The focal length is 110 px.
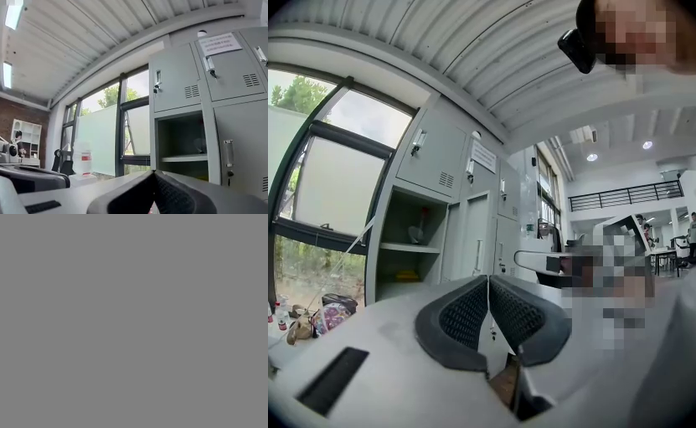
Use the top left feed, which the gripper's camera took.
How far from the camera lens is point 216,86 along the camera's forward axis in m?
0.388

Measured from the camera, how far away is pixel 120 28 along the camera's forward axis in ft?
4.914

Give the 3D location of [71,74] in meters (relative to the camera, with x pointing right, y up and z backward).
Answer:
(-1.526, 0.789, -2.444)

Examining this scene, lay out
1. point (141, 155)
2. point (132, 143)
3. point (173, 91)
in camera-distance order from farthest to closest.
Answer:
point (132, 143) → point (141, 155) → point (173, 91)

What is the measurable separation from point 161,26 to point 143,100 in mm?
1089

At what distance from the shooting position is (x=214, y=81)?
0.403m

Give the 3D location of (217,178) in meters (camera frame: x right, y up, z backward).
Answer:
(0.153, -0.136, -0.135)

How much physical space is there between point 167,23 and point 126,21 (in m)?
0.595

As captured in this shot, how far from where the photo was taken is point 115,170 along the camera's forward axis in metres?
1.414

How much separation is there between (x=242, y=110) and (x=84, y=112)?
289.8 centimetres

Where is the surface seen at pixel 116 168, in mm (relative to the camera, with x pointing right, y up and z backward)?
(-289, -885, -1420)

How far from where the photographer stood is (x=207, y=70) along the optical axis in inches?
17.18

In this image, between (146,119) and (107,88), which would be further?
(107,88)

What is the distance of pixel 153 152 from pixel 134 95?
1347mm

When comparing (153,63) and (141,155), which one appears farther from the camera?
(141,155)

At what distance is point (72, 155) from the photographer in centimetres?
234.0

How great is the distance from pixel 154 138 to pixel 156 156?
0.088 m

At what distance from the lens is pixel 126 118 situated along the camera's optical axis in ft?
5.658

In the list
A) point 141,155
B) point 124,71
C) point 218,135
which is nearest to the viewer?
point 218,135

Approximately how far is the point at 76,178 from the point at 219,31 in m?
1.912

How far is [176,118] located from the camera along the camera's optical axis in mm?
505

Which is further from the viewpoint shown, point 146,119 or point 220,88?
point 146,119

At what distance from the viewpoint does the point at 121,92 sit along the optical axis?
6.010 feet
